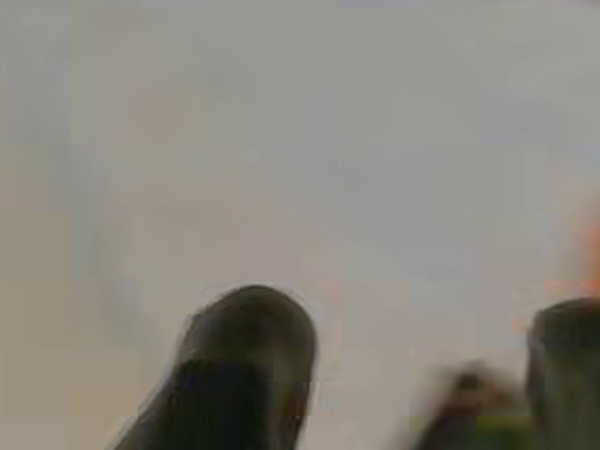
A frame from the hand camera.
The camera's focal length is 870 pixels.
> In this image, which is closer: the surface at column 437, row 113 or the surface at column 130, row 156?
the surface at column 437, row 113
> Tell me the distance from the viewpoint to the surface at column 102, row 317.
0.392 m
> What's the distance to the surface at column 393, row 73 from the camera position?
0.428 m
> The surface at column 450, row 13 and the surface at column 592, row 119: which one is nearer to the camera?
the surface at column 592, row 119
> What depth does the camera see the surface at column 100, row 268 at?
0.413 m
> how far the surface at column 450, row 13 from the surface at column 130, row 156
0.184 m
